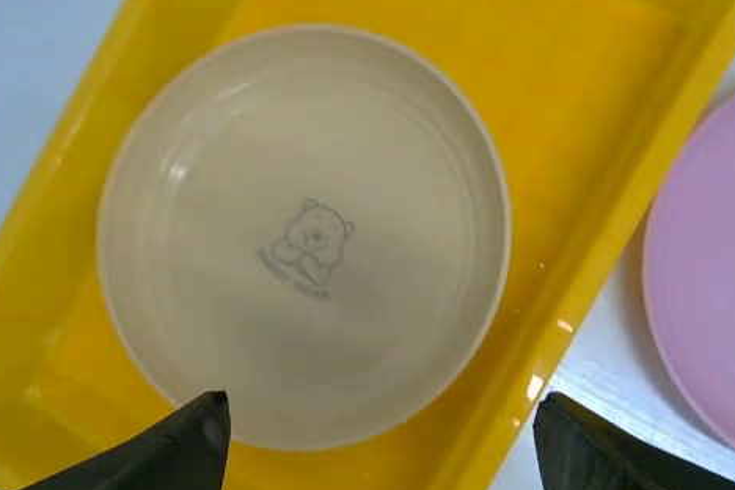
Prompt: For the bin near 594,106, the stationary target, which direction must the cream plate near 303,231 be moved horizontally in the image?
Response: Right

Prompt: From what you can see on screen, is the bin near 594,106 up or down from the cream plate near 303,231?
Response: Up

